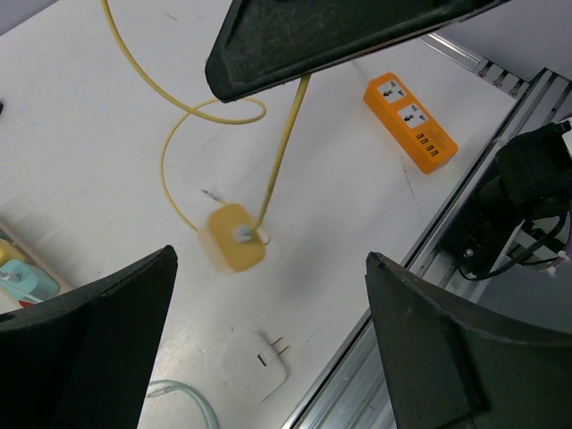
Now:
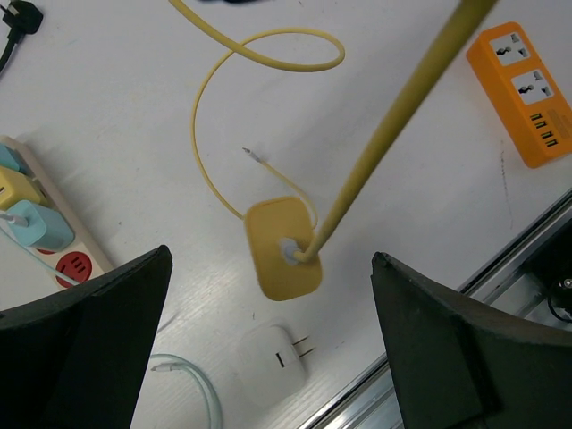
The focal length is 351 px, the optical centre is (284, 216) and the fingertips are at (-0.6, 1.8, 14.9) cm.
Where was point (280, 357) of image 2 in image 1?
[261, 358]
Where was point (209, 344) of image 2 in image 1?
[197, 362]
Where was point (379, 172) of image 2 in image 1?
[314, 193]
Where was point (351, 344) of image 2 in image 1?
[319, 335]
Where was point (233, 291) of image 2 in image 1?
[211, 311]
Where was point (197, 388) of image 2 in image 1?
[191, 404]
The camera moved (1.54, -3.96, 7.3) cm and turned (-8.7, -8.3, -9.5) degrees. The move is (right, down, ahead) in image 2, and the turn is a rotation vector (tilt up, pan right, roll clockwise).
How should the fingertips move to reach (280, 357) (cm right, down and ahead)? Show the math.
In image 1: (261, 358)
Lens distortion: small
With the camera's turn undone = (261, 358) rotated by (8.7, 8.3, 9.5) degrees = (294, 298)
Disparity in y = 298 - 357 = -59 px
Pixels from centre = 298 - 216 = 82 px
Depth = (focal length * move down - pixels from centre * move ahead) / disparity = (351 * (-3.96) - 82 * 7.3) / (-59) = (-1389.96 - 598.6) / (-59) = -1988.56 / (-59) = 33.7 cm
Right of the camera = (x - centre x) * depth / focal length = (280 - 284) * 33.7 / 351 = -0.4 cm
Down from the camera = (y - centre y) * depth / focal length = (357 - 216) * 33.7 / 351 = 13.5 cm
Offset = (right, down, depth) - fingertips = (-0.4, 13.5, 33.7) - (-0.6, 1.8, 14.9) = (0.2, 11.7, 18.8) cm
Between the fingers? no
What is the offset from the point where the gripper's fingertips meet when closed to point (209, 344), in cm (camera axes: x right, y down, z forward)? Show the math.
In image 1: (197, 362)
Lens distortion: small
With the camera's turn undone = (197, 362) rotated by (8.7, 8.3, 9.5) degrees = (235, 289)
Disparity in y = 289 - 344 = -55 px
Pixels from centre = 289 - 216 = 73 px
Depth = (focal length * move down - pixels from centre * move ahead) / disparity = (351 * (-3.96) - 73 * 7.3) / (-55) = (-1389.96 - 532.9) / (-55) = -1922.86 / (-55) = 35.0 cm
Right of the camera = (x - centre x) * depth / focal length = (209 - 284) * 35.0 / 351 = -7.5 cm
Down from the camera = (y - centre y) * depth / focal length = (344 - 216) * 35.0 / 351 = 12.8 cm
Offset = (right, down, depth) - fingertips = (-7.5, 12.8, 35.0) - (-0.6, 1.8, 14.9) = (-6.9, 11.0, 20.1) cm
Between the fingers? no
